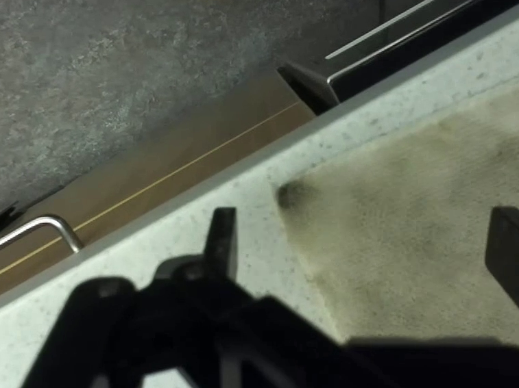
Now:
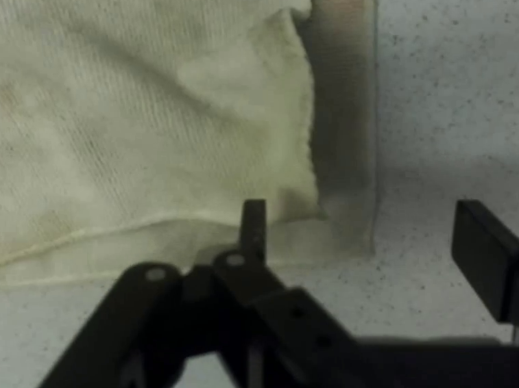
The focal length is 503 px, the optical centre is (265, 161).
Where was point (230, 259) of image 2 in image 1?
on the gripper
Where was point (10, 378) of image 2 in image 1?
out of view
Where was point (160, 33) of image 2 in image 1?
out of view
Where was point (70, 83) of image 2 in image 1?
out of view
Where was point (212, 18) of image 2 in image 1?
out of view
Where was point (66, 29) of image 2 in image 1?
out of view
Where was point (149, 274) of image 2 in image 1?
on the gripper
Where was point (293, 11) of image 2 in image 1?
out of view
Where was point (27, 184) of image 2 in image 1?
out of view
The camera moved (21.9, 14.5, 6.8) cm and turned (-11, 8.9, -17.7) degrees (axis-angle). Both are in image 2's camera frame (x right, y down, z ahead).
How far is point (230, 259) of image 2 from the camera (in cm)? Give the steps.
Match in image 1: it moves with the camera, so can't triangulate
Depth by eye ≈ 12.2 cm
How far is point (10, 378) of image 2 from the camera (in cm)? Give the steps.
Match in image 1: out of view, so can't triangulate
Depth by eye ≈ 27.0 cm
